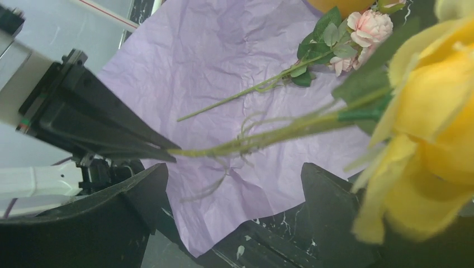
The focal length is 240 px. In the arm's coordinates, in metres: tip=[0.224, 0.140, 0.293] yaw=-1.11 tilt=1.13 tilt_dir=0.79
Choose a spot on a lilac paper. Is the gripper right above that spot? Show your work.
Lilac paper: pixel (211, 46)
Going straight down, the gripper lands at: (332, 168)
Error right in the image ≈ -0.234 m
Error up in the image ≈ 0.273 m
Image right, in the arm's axes = (cos(yaw), sin(yaw)) = (cos(-1.11), sin(-1.11)) = (0.445, -0.896)
Image up, in the arm's axes = (-sin(yaw), cos(yaw)) = (0.896, 0.445)
Move = error right * image right + error up * image up = -0.234 * (0.445, -0.896) + 0.273 * (0.896, 0.445) = (0.140, 0.331) m
New position = tip + move = (0.224, 0.140) + (0.140, 0.331) = (0.364, 0.471) m
Length of the move = sqrt(0.140^2 + 0.331^2) = 0.359 m
Lined up (within 0.02 m)? 0.359 >= 0.02, so no
